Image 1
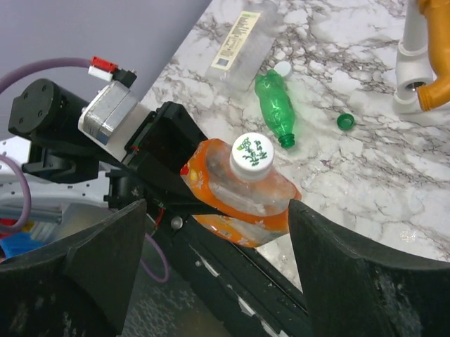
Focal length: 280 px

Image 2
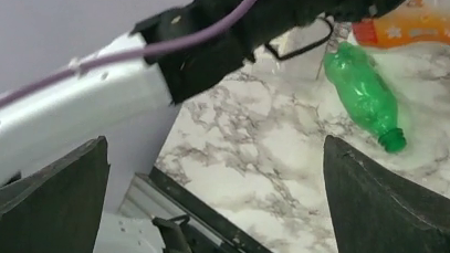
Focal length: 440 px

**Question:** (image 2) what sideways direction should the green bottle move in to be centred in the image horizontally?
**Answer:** Left

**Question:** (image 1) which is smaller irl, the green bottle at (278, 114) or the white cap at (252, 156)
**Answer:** The white cap

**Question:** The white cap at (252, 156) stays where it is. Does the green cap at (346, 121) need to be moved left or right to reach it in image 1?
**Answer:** Left

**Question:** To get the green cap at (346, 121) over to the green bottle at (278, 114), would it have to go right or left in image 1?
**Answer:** Left

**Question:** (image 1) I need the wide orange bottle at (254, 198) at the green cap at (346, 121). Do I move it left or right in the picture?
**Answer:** Right

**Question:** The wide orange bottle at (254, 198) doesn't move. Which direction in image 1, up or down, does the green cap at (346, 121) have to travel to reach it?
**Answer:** Down

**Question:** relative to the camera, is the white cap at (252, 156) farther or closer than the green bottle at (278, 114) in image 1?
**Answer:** Closer

